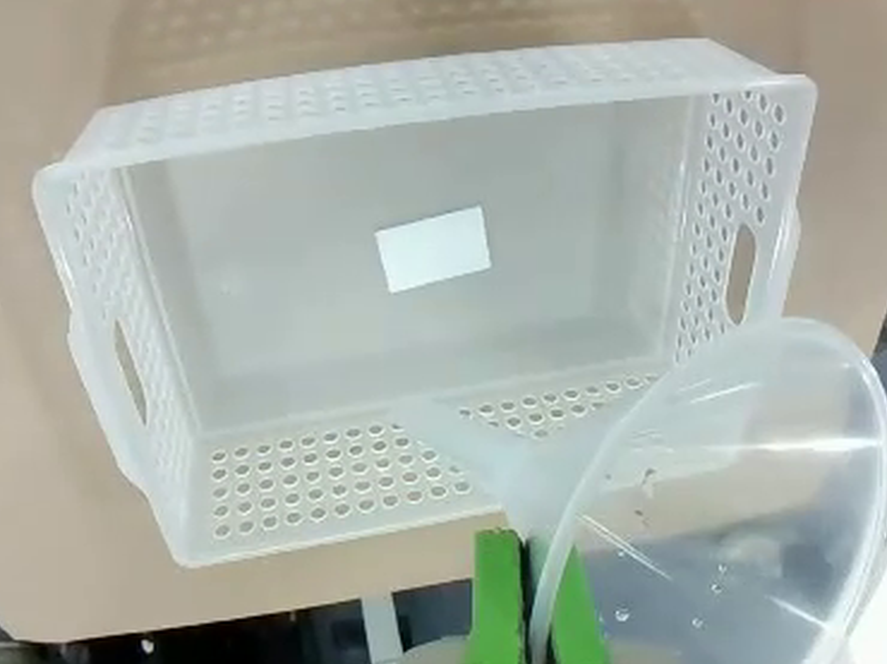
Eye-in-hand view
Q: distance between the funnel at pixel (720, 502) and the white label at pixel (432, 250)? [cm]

About 25.5 cm

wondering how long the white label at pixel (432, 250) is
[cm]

About 5.1 cm

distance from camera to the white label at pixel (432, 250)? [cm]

About 40.4 cm

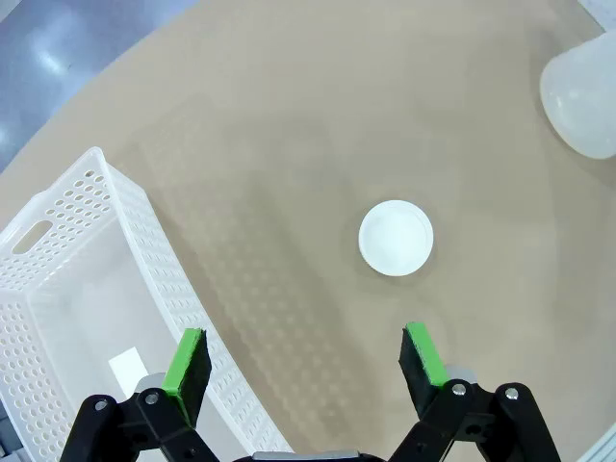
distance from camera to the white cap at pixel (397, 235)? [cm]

About 24.1 cm

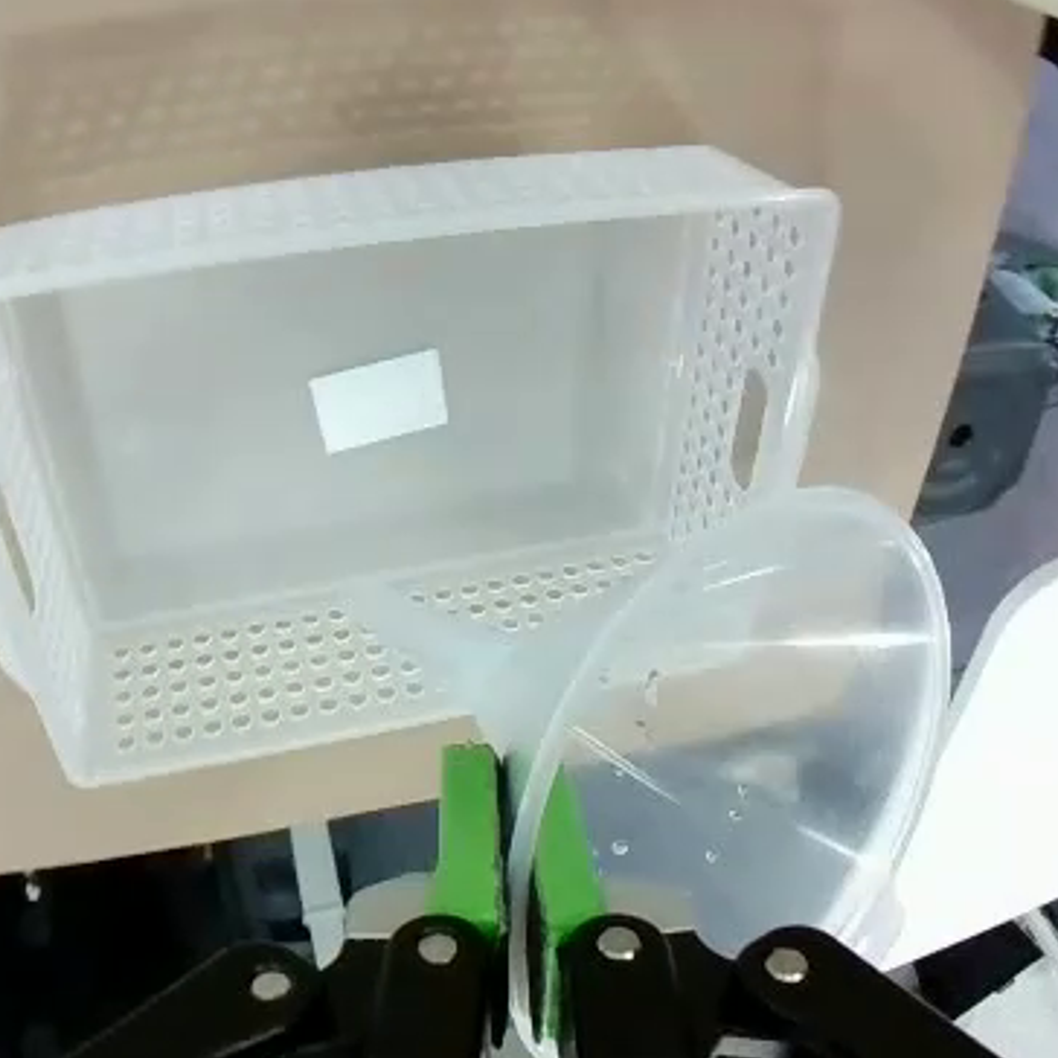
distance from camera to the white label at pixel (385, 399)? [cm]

About 40.6 cm

